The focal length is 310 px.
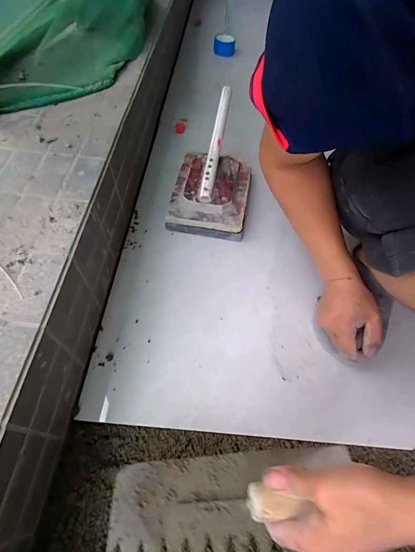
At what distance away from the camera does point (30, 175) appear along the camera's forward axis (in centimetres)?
46.9

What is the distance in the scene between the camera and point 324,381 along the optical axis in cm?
48.7

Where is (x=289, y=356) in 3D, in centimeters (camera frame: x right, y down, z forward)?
(13.6, 13.2, 50.4)

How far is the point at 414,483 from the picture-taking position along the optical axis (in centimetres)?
24.3

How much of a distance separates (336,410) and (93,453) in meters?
0.356

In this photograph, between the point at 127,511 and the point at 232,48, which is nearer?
the point at 127,511

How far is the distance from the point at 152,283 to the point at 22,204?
242 millimetres

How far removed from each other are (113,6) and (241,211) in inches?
22.37

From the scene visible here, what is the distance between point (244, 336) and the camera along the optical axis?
0.520 m

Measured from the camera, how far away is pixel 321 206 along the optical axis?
0.449m

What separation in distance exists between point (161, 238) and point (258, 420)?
382mm

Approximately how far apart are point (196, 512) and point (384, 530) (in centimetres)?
18.6

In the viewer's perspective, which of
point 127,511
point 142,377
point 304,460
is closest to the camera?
point 127,511

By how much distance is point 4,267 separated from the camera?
37.9 cm

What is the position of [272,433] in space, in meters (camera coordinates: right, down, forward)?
(0.094, 0.230, 0.444)

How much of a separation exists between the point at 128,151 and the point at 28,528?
598 millimetres

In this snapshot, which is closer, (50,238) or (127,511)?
(127,511)

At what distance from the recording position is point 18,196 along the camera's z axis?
0.444m

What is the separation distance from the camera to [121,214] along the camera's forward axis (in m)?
0.602

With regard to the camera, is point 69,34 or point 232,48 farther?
point 232,48

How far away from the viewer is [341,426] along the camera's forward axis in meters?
0.451

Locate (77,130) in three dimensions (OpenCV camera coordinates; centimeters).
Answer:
(-22.8, -25.7, 53.8)

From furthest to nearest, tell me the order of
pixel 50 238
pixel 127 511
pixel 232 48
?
pixel 232 48, pixel 50 238, pixel 127 511
